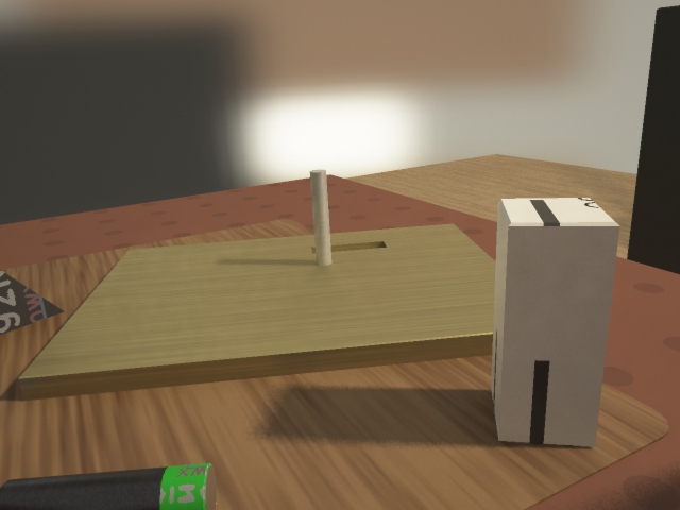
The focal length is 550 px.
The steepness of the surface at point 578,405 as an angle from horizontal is 90°.
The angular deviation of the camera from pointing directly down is 71°.
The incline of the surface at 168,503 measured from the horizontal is 60°.
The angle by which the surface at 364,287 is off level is 0°.
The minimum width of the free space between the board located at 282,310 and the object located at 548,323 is 2.3 centimeters.
